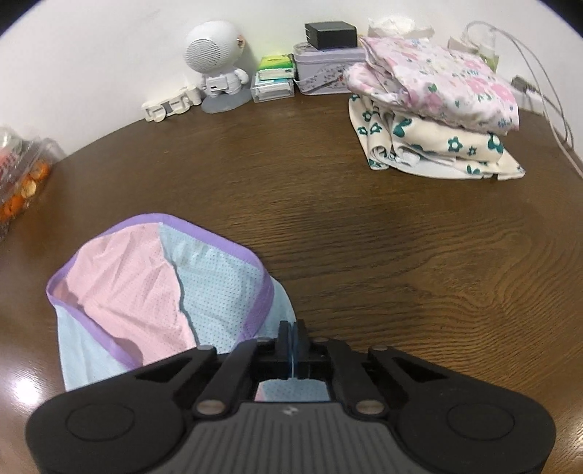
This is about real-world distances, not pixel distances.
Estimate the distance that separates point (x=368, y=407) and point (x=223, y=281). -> Around 15.2 centimeters.
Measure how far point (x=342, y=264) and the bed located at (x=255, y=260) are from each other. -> There isn't a bed in this view.
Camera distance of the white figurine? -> Depth: 28.7 centimeters.
